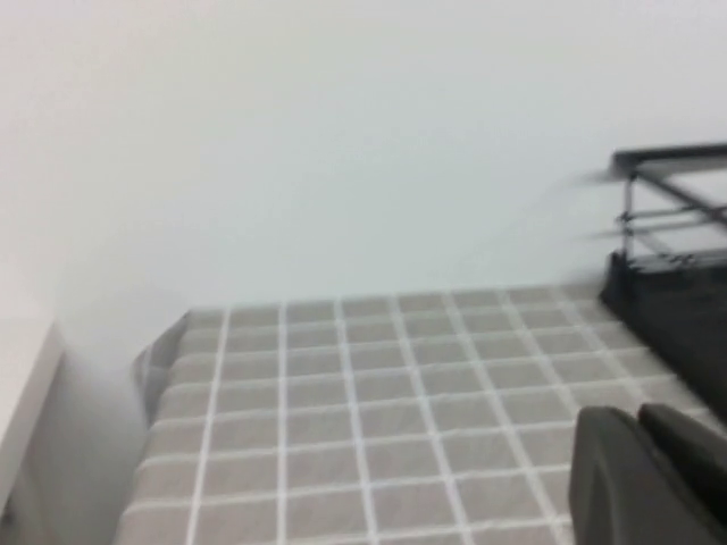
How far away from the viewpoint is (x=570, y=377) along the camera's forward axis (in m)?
0.49

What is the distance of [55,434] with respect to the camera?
65.2 centimetres

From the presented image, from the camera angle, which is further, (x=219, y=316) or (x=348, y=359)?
(x=219, y=316)

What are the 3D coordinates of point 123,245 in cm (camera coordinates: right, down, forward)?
(-19.7, -3.0, 57.4)

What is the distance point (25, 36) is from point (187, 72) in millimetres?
116

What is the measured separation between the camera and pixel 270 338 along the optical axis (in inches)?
22.01

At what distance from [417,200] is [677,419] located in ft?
1.57

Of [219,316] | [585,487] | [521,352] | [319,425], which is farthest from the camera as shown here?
[219,316]

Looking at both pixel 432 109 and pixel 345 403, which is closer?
pixel 345 403

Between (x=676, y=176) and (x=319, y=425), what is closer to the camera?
(x=319, y=425)

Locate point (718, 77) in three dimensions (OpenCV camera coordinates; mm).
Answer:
(281, -160, 542)

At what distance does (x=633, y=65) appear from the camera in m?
0.54

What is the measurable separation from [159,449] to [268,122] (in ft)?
0.85

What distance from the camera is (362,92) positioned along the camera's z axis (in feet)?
1.75

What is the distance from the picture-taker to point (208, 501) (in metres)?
0.40

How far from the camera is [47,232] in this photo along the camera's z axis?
564mm

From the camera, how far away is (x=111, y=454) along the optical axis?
0.67m

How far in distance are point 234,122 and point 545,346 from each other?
297 millimetres

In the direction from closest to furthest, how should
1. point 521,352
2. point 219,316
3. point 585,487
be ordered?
1. point 585,487
2. point 521,352
3. point 219,316

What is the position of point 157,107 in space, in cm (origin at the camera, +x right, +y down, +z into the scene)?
(-15.4, -13.3, 52.7)

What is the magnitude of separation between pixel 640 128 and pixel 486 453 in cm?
30.4

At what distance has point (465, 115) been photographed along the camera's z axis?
545 mm

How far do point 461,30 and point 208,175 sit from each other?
8.91 inches
